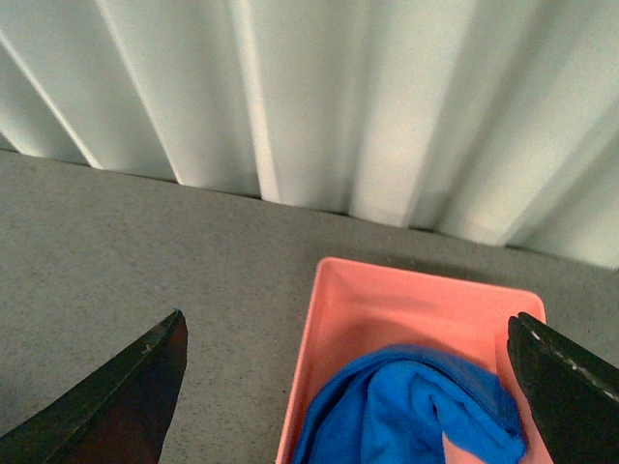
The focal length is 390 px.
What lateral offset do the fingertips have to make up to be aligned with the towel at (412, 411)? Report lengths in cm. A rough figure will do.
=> Right by 10 centimeters
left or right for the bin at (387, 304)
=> Right
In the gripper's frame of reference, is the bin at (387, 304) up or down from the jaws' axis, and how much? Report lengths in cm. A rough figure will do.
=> Down by 26 centimeters
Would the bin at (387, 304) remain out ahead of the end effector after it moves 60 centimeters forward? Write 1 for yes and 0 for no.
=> 0
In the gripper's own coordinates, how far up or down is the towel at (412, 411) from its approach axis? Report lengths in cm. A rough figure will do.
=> Down by 28 centimeters
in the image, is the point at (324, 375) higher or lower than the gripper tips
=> Lower
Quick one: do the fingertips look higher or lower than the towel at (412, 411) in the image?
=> Higher
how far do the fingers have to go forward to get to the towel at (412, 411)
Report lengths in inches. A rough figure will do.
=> Around 7 inches
